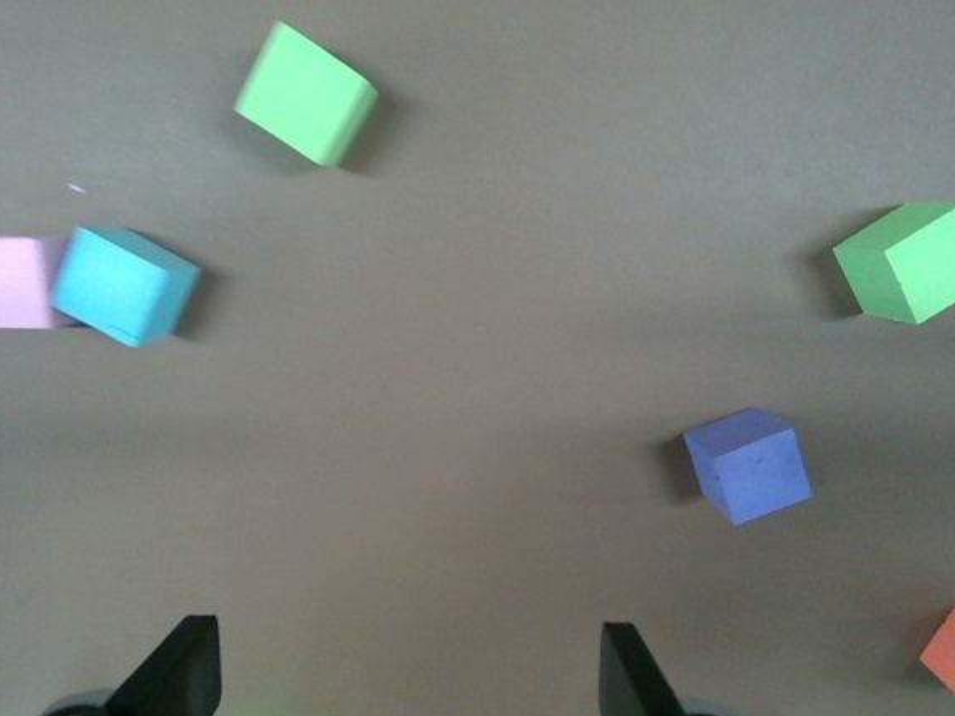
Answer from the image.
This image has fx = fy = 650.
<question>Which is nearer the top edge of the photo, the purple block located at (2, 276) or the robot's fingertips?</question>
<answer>The purple block located at (2, 276) is nearer the top of the photo than the robot's fingertips.</answer>
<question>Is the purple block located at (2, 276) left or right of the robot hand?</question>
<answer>Left for the purple block located at (2, 276).</answer>
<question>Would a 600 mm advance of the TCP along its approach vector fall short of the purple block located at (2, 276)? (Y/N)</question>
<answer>N</answer>
